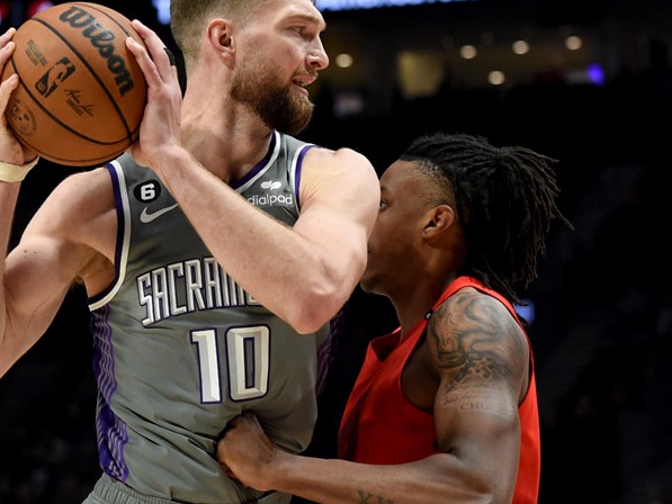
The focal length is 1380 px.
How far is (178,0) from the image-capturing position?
3.25 meters

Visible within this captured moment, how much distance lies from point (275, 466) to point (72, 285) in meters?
0.62

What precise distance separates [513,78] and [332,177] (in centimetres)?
2315

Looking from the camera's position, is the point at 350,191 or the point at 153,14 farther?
the point at 153,14

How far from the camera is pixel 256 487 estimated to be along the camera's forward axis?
2.95m

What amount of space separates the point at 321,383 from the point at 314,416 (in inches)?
5.8

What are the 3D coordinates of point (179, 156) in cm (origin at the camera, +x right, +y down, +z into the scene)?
(-31, -19, 271)

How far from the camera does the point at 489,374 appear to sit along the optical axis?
315cm

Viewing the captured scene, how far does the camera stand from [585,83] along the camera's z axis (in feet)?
68.4

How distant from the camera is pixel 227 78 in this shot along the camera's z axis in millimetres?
3145

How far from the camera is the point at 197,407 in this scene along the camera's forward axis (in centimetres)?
300

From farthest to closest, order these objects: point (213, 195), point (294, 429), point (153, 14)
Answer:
point (153, 14) → point (294, 429) → point (213, 195)

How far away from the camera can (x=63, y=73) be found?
270cm

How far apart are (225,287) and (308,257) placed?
35 cm

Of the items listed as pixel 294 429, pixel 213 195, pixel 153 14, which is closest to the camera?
pixel 213 195

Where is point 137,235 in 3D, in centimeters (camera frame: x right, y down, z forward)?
(-43, -4, 298)

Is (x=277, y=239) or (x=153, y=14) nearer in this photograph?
(x=277, y=239)

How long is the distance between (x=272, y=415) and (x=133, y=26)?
36.5 inches

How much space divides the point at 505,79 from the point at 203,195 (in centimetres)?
2348

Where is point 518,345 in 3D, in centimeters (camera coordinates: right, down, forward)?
(44, 22, 330)

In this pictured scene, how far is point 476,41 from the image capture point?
2480cm

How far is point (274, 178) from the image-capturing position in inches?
123

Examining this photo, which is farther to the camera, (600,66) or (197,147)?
(600,66)
